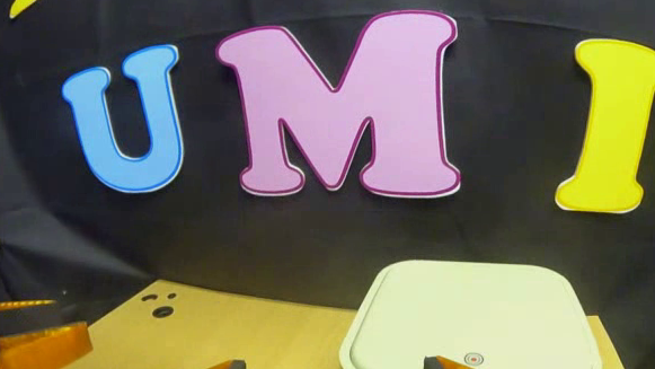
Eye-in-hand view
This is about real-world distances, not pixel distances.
Measure the spot at (280, 124) to the spot at (147, 273), straight line. Reply in plain English. Answer: Going straight from the spot at (280, 124) to the spot at (147, 273) covers 0.578 m.
How far away from the viewer does the spot at (489, 70) sit? Reply in plain English. Answer: Along the camera's viewing axis, the spot at (489, 70) is 0.429 m out.
Determine whether the spot at (518, 69) is located at a distance greater than 0.2 m from the camera. Yes or no? Answer: yes
Which sits in front relative to the camera, the spot at (280, 124) or the spot at (147, 273)? Reply in plain English. Answer: Of the spot at (280, 124) and the spot at (147, 273), the lower depth value goes to the spot at (280, 124).
Which is more close to camera, the spot at (81, 242) or the spot at (523, 152)? Reply in plain English. Answer: Weighing the spot at (81, 242) against the spot at (523, 152) for camera distance, the nearer is the spot at (523, 152).
The spot at (373, 128) is how far from the camera? Reply in plain English. Answer: Along the camera's viewing axis, the spot at (373, 128) is 0.502 m out.
Based on this photo, what's the distance between the spot at (518, 69) and the spot at (489, 70)? Reply in plain English. Answer: Going straight from the spot at (518, 69) to the spot at (489, 70) covers 0.040 m.
